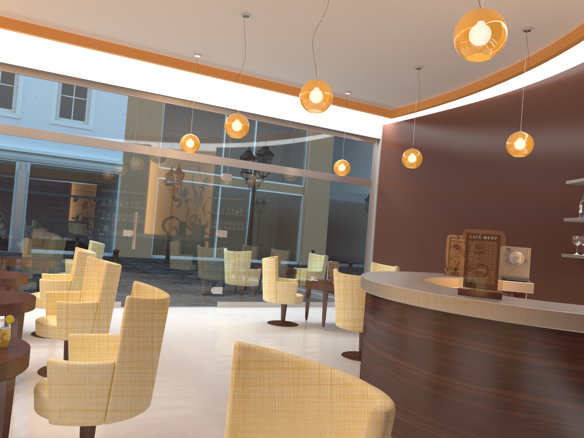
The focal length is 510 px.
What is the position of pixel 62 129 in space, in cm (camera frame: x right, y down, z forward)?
(-347, -135, 765)

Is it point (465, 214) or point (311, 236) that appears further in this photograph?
point (311, 236)

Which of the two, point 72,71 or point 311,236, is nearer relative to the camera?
point 72,71

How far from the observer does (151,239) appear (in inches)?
328

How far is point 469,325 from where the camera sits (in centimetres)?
299

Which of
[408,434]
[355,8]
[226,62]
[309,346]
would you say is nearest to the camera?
[408,434]

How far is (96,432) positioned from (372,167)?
8167 mm

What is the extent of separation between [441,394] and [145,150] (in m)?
6.51

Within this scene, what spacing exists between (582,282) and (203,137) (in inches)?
239

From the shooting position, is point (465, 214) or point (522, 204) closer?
point (522, 204)

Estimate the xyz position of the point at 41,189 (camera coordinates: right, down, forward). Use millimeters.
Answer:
(-3721, -437, 7525)

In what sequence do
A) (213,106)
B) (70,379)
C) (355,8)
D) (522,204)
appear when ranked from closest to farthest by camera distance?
(70,379) < (355,8) < (522,204) < (213,106)

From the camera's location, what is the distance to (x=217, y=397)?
4189 millimetres

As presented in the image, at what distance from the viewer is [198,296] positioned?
28.6ft

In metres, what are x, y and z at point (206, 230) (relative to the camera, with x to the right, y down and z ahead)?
(-1.49, 0.19, 8.78)

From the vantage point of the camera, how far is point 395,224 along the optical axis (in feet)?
32.6

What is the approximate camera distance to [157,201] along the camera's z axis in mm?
8361

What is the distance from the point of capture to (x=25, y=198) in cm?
742

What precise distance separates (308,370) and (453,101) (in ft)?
25.8

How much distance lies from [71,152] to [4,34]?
5.98ft

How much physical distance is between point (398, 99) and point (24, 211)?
6.52 metres

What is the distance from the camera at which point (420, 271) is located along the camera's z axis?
30.3 ft

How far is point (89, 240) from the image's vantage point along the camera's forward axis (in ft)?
25.8
